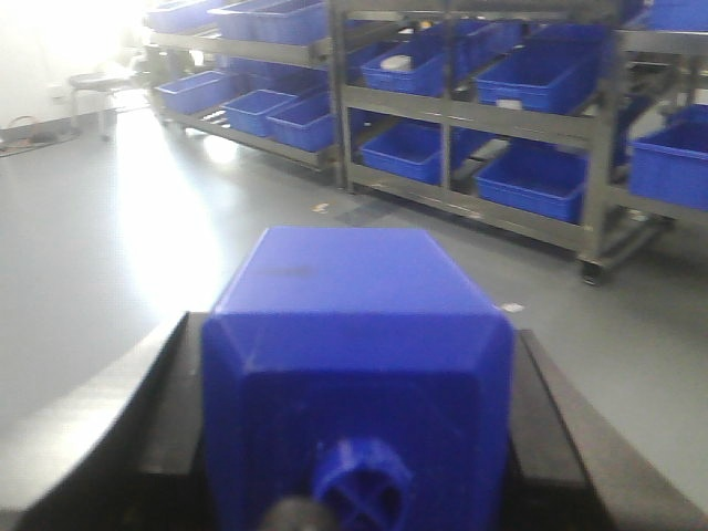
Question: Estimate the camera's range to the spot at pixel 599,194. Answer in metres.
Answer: 1.840 metres

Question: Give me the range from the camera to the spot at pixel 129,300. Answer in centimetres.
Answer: 206.3 centimetres

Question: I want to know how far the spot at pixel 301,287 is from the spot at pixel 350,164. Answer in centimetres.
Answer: 275.8 centimetres

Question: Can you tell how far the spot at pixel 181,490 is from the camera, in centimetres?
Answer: 7.6 centimetres

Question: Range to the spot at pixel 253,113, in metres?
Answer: 3.375 metres

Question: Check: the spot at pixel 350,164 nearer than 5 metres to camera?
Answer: Yep

